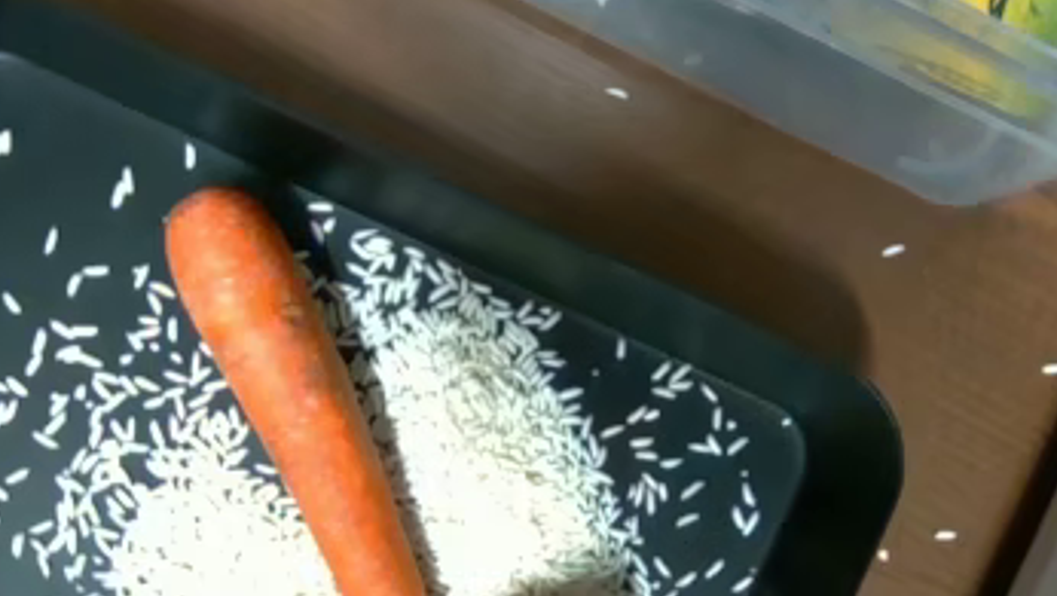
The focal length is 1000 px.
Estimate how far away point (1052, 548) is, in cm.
27.9
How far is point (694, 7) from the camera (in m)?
0.23
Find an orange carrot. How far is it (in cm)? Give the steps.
Pixel: (236, 270)
Edges: (275, 461), (363, 418)
Size in the image = sqrt((363 - 275)^2 + (461 - 418)^2) = 98 px
Physical size: about 2.4 cm
Distance from the camera = focal length * physical size / size in the image = 1000 * 2.4 / 98 = 24.5 cm
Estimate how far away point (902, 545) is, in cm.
28.0
